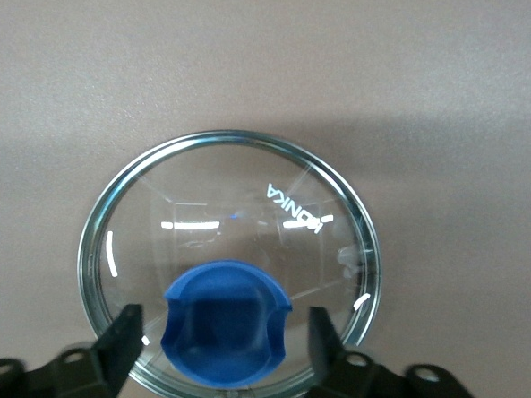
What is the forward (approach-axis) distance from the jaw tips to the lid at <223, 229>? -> It's 3.4 cm.
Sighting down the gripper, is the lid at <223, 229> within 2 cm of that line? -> No.
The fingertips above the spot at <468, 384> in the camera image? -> Yes.
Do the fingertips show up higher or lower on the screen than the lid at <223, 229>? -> The fingertips are lower in the picture.
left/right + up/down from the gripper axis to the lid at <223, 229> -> You'd move 0.3 cm left and 4.4 cm up.
